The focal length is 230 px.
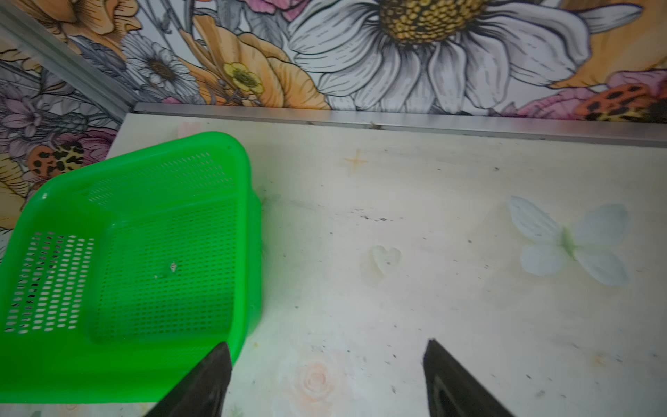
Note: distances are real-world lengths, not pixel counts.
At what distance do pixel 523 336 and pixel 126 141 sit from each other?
705mm

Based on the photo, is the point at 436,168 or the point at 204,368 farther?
the point at 436,168

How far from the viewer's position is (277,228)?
1.108 ft

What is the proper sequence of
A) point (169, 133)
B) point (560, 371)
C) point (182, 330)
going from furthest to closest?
point (169, 133) > point (182, 330) > point (560, 371)

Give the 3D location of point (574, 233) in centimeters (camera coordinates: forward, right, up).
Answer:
(24.8, 26.2, -1.3)

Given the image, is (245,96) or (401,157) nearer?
(401,157)

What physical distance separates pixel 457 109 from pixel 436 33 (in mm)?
116

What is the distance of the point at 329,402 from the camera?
262 millimetres

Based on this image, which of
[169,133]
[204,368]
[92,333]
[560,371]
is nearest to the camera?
[204,368]

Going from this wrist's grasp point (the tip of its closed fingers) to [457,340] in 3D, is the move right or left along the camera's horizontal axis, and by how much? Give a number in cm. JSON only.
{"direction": "right", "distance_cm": 13.9}

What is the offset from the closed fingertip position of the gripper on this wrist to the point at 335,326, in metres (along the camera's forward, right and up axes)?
(0.188, 0.011, -0.070)

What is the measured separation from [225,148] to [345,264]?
198mm

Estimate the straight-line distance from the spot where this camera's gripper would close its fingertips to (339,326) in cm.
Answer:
20.0

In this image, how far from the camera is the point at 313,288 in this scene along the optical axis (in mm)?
301

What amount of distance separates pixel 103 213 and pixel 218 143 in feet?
0.93

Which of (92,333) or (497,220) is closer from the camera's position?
(497,220)

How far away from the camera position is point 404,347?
0.26 metres

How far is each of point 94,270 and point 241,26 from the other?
430mm

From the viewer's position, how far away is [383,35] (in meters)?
0.26

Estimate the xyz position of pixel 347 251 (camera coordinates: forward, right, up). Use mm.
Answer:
(303, 26, -38)

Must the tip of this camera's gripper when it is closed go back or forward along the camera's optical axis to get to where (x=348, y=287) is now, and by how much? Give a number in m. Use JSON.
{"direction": "forward", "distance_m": 0.197}

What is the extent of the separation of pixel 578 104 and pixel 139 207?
0.64m

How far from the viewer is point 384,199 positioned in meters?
0.31

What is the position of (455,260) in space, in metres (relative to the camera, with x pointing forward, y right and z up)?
(0.269, 0.147, -0.044)

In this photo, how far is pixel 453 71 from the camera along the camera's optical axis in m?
0.28

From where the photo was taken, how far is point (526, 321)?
0.780 feet

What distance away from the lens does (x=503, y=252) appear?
0.26 m
